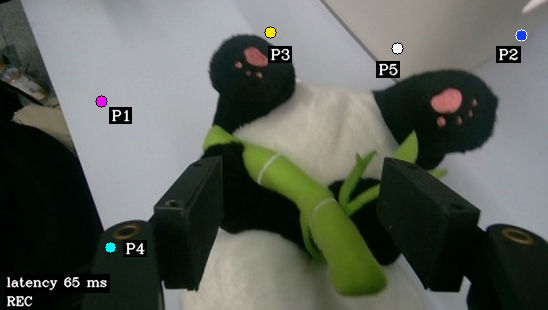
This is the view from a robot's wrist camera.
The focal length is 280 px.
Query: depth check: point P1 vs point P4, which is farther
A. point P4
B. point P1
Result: B. point P1
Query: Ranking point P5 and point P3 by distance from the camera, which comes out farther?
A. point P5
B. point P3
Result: B. point P3
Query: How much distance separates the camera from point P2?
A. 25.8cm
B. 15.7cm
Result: A. 25.8cm
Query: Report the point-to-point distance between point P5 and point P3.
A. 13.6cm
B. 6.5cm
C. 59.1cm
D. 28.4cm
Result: A. 13.6cm
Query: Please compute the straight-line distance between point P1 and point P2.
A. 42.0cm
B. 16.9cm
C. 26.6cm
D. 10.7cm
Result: A. 42.0cm
